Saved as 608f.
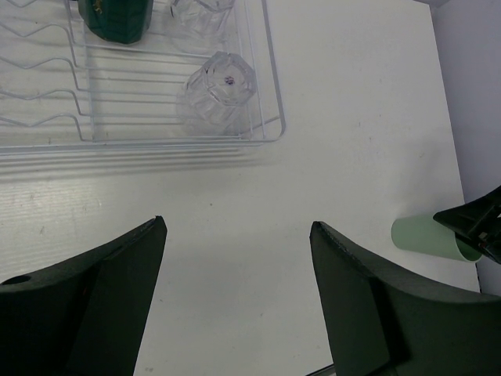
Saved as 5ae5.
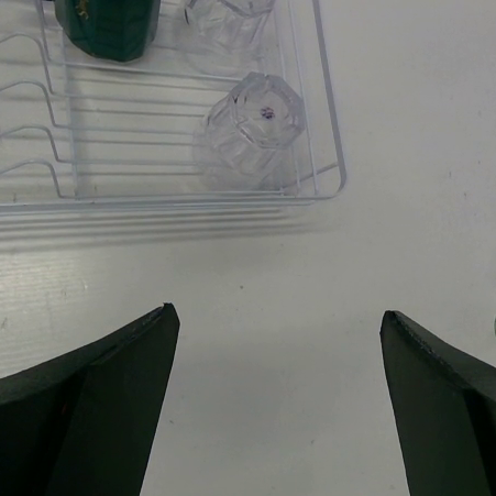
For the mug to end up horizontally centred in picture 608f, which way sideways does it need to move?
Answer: right
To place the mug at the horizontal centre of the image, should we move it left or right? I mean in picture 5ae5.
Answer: right
